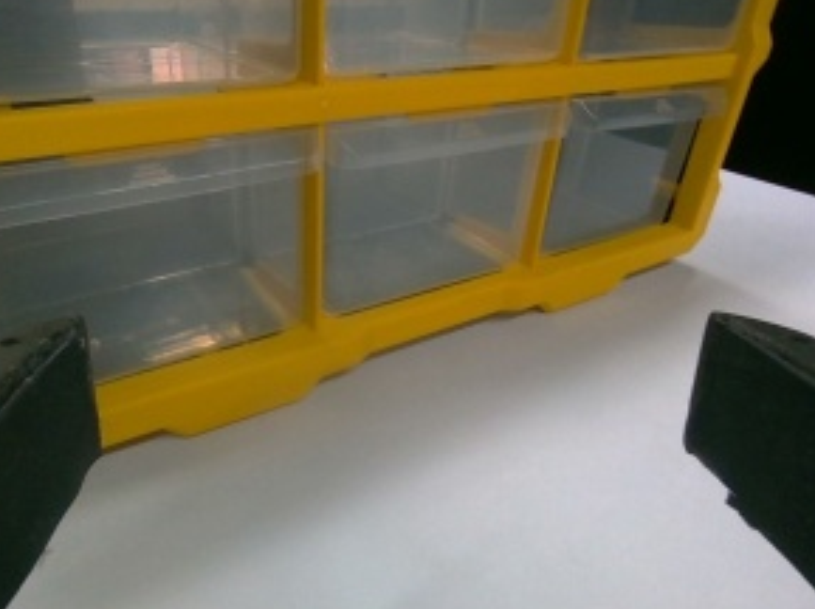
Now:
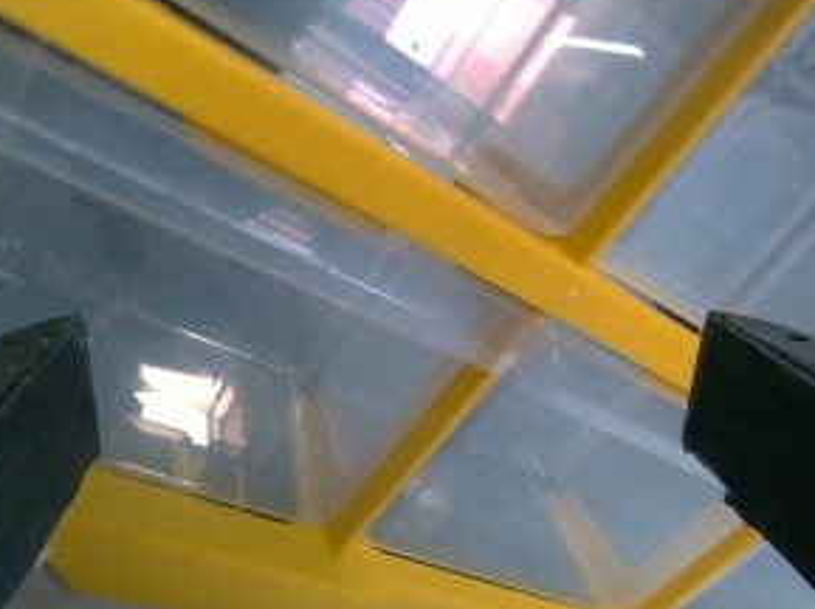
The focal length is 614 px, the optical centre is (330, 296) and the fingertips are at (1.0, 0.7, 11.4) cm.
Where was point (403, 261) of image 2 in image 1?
[227, 148]
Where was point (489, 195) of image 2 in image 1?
[243, 83]
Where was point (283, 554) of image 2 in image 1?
[285, 348]
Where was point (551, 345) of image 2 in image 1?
[336, 138]
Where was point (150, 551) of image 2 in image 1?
[211, 388]
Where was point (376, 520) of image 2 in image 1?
[323, 300]
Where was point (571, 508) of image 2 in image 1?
[465, 224]
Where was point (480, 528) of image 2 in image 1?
[410, 270]
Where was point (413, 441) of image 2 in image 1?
[309, 242]
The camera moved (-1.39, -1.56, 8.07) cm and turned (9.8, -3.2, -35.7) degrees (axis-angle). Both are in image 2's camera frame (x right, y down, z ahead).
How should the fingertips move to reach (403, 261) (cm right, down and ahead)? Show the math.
In image 1: (227, 148)
Lens distortion: small
Without the rotation = (227, 148) rotated by (-9.8, 3.2, 35.7) degrees = (333, 229)
Parallax in x = 333 − 403 = -70 px
Pixels from centre = 333 − 330 = 3 px
Depth = (focal length × move right − pixels from centre × move ahead) ÷ parallax = (614 × (-1.39) − 3 × 8.07) ÷ (-70) = (-853.46 − 24.21) ÷ (-70) = -877.67 ÷ (-70) = 12.5 cm
Right of the camera = (x − centre x) × depth ÷ focal length = (403 − 330) × 12.5 ÷ 614 = 1.5 cm
Down from the camera = (y − centre y) × depth ÷ focal length = (261 − 296) × 12.5 ÷ 614 = -0.7 cm
Offset = (right, down, depth) − fingertips = (1.5, -0.7, 12.5) − (1.0, 0.7, 11.4) = (0.5, -1.4, 1.1) cm
Between the fingers? no
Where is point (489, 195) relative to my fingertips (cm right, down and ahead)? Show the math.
In image 1: (243, 83)
Lens distortion: small
Without the rotation = (243, 83) rotated by (-9.8, 3.2, 35.7) degrees = (382, 189)
Parallax in x = 382 − 489 = -107 px
Pixels from centre = 382 − 330 = 52 px
Depth = (focal length × move right − pixels from centre × move ahead) ÷ parallax = (614 × (-1.39) − 52 × 8.07) ÷ (-107) = (-853.46 − 419.64) ÷ (-107) = -1273.1 ÷ (-107) = 11.9 cm
Right of the camera = (x − centre x) × depth ÷ focal length = (489 − 330) × 11.9 ÷ 614 = 3.1 cm
Down from the camera = (y − centre y) × depth ÷ focal length = (195 − 296) × 11.9 ÷ 614 = -2.0 cm
Offset = (right, down, depth) − fingertips = (3.1, -2.0, 11.9) − (1.0, 0.7, 11.4) = (2.1, -2.7, 0.5) cm
Between the fingers? no
